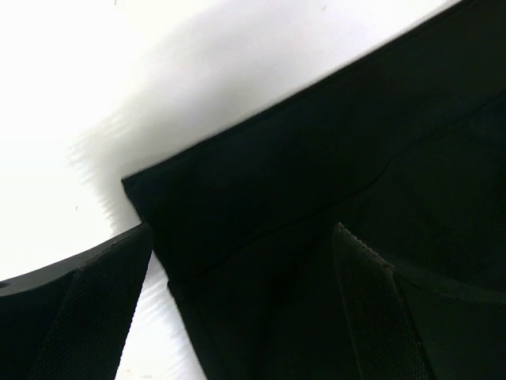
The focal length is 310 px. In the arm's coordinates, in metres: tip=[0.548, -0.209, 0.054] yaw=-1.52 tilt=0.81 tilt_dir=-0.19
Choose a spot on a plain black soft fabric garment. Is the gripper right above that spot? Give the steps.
Plain black soft fabric garment: at (389, 150)
Going straight down, the gripper lands at: (229, 216)
Gap right in the image ~ 0.104 m
Gap up in the image ~ 0.040 m
Image right, in the arm's axes = (cos(yaw), sin(yaw)) = (cos(-1.52), sin(-1.52)) = (0.051, -0.999)
Image up, in the arm's axes = (-sin(yaw), cos(yaw)) = (0.999, 0.051)
Move = gap right * image right + gap up * image up = 0.104 * (0.051, -0.999) + 0.040 * (0.999, 0.051) = (0.045, -0.102) m
Target = tip + move = (0.548, -0.209) + (0.045, -0.102) = (0.593, -0.311) m
Length of the move = sqrt(0.045**2 + (-0.102)**2) = 0.111 m
Lined up (within 0.02 m)? 0.111 >= 0.02, so no
